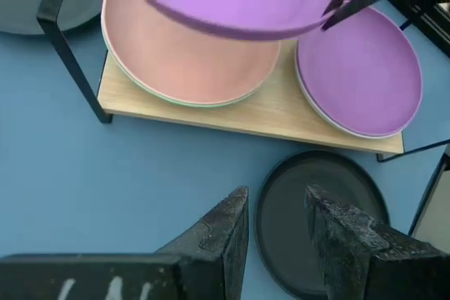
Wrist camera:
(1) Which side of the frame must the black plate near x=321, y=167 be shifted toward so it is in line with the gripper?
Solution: left
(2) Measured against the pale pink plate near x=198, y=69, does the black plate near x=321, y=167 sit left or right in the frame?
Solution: right
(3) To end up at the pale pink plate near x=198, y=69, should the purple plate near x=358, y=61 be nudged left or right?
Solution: left
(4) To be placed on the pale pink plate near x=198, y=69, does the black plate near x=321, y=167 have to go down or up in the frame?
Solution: up
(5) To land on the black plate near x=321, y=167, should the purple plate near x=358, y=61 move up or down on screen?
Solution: down
